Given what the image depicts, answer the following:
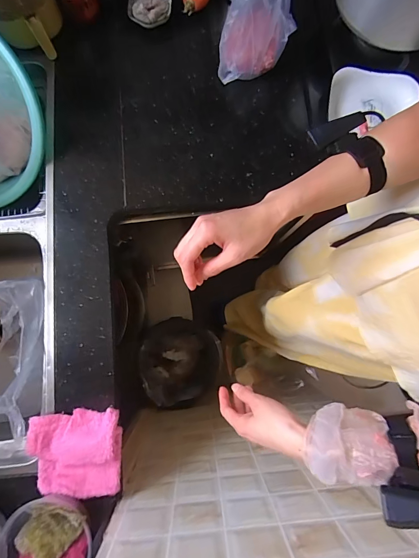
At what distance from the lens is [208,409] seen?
1034 mm

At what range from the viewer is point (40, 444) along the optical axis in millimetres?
553

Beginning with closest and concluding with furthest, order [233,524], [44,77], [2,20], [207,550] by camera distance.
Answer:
[207,550] < [233,524] < [2,20] < [44,77]

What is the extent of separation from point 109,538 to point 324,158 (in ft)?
1.902

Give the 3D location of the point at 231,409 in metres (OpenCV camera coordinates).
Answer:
(0.031, 0.189, 0.508)

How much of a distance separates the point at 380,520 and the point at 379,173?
45.1 centimetres

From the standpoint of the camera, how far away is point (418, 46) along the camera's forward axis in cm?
57.4

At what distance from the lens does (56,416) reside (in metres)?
0.565

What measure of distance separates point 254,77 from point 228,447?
0.778m

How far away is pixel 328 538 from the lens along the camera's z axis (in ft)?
1.483

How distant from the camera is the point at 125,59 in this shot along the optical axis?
693 mm

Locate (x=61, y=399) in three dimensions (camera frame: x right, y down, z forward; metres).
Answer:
(-0.256, 0.204, 0.582)

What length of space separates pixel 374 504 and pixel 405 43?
0.759m

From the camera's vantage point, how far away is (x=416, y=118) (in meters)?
0.380

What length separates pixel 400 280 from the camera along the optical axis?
45.1 cm

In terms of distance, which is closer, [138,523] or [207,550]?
[207,550]

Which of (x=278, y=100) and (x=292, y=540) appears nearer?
(x=292, y=540)

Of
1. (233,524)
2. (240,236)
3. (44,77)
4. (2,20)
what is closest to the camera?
(240,236)

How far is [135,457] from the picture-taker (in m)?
0.736

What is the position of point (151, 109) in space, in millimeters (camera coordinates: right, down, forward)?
(-118, -348, 643)

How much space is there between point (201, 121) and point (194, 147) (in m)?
0.060

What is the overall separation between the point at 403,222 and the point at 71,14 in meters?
0.732

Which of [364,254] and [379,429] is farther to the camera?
[364,254]
